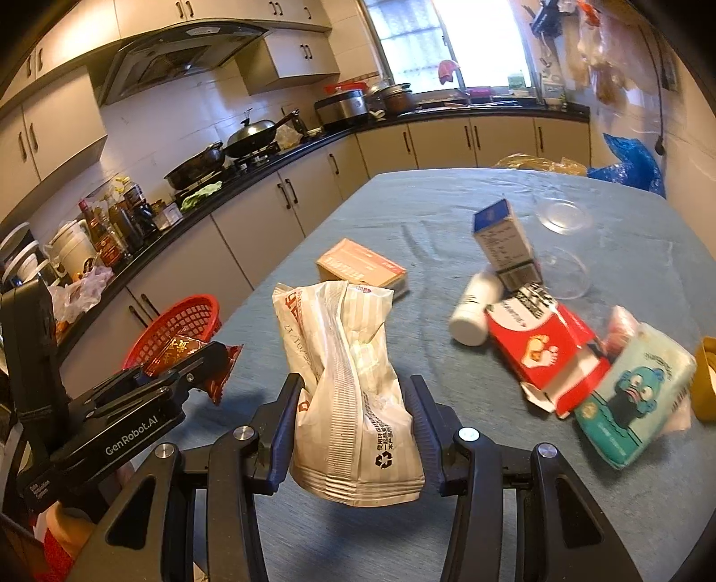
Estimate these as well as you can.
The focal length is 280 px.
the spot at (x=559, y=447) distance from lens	113 millimeters
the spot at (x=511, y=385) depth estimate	156 millimeters
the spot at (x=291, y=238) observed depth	1196 millimeters
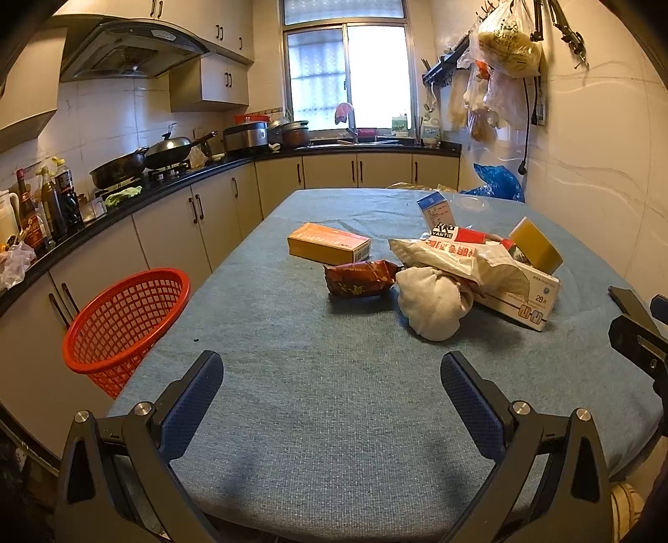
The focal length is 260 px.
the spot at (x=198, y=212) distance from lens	1090 millimeters
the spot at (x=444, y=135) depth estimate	1678 millimeters
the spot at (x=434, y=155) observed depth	1462 millimeters
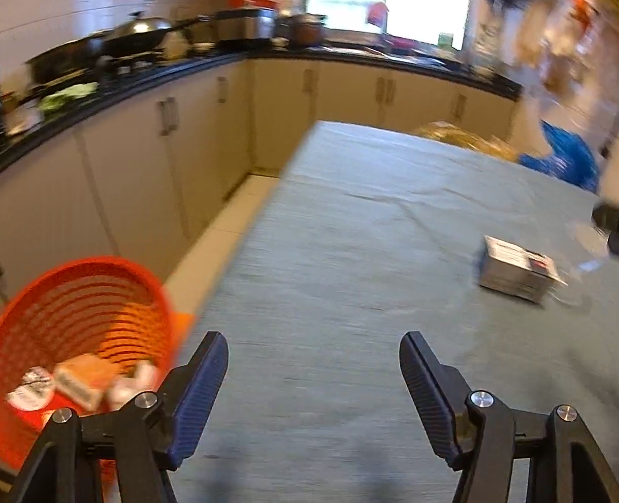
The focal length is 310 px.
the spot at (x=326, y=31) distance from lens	1672 millimeters
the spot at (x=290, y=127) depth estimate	1631 millimeters
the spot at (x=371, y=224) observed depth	316 millimeters
